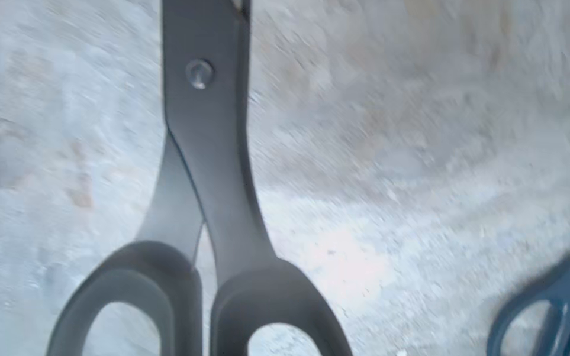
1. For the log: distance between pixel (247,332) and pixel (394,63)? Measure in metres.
0.117 m
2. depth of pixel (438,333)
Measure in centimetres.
18.9 cm
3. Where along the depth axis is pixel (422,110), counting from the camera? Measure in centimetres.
16.3 cm
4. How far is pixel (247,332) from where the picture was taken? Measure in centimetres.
9.0 cm
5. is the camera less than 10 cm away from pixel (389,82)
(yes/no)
no
